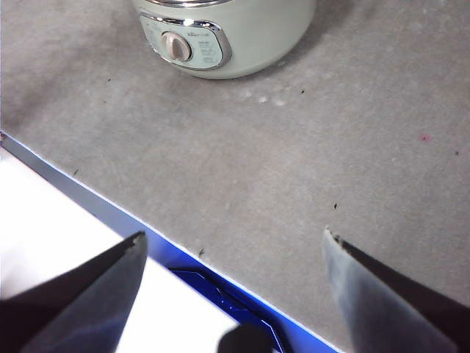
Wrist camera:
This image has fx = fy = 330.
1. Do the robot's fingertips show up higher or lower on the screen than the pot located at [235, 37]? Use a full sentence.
In the photo, the robot's fingertips appear lower than the pot located at [235, 37].
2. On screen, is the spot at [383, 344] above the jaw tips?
No.
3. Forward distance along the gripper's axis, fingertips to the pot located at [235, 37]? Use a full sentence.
To be level with the pot located at [235, 37], the gripper must still advance 12.0 inches.
